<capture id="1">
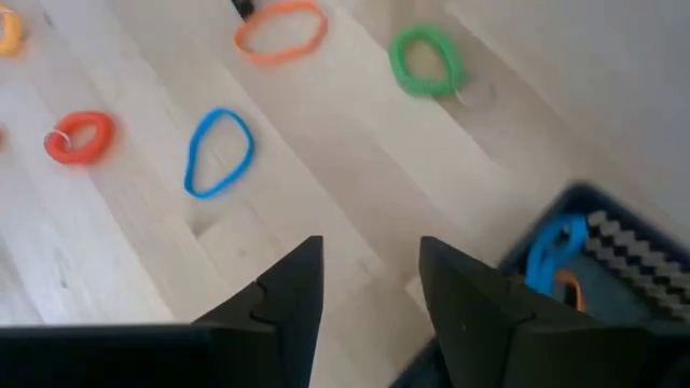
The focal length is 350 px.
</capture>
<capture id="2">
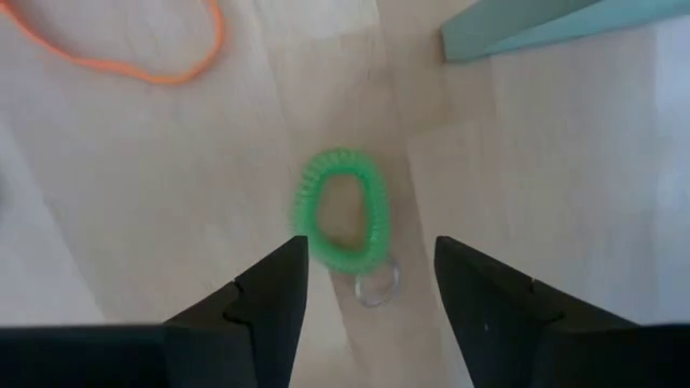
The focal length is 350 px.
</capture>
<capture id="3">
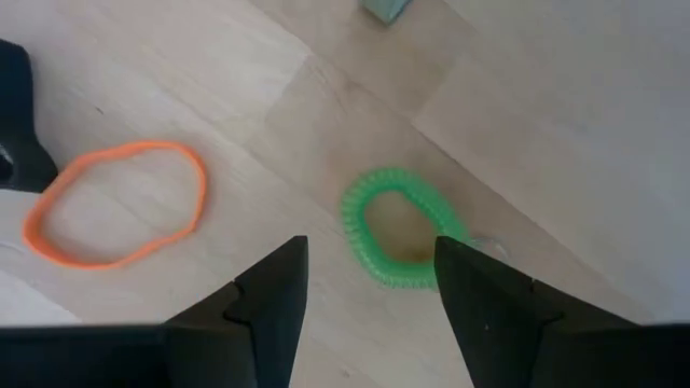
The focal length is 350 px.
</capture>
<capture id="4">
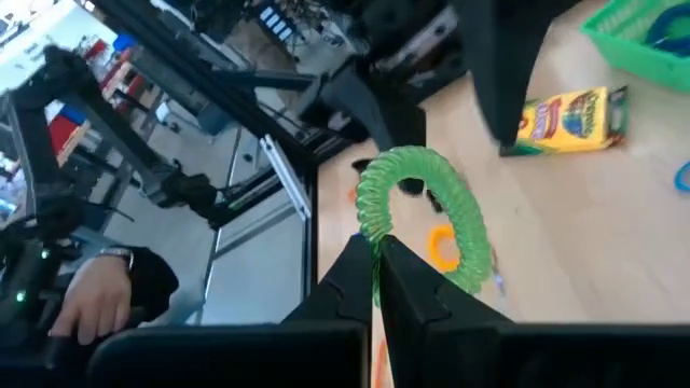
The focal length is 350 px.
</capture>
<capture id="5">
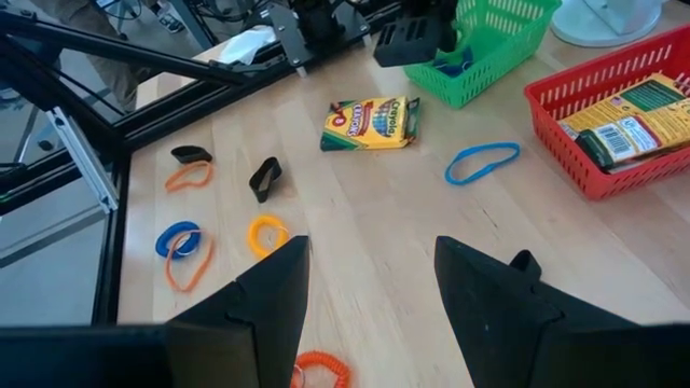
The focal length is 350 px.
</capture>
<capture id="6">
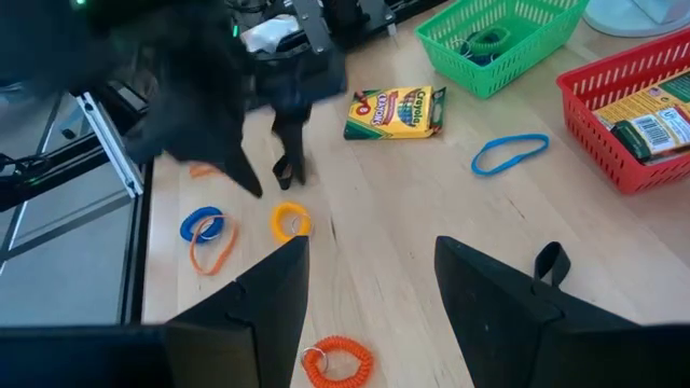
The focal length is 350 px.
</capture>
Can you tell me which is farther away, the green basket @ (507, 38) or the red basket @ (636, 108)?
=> The green basket.
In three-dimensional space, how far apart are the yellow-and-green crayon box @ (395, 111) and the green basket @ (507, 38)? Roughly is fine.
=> 16cm.
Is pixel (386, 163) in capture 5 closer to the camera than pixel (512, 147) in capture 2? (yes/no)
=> No.
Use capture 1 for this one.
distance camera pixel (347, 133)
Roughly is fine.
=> 24cm.
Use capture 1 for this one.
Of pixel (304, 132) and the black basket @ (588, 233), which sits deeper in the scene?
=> Pixel (304, 132).
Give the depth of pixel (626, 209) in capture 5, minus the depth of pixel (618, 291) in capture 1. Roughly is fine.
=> 10cm.
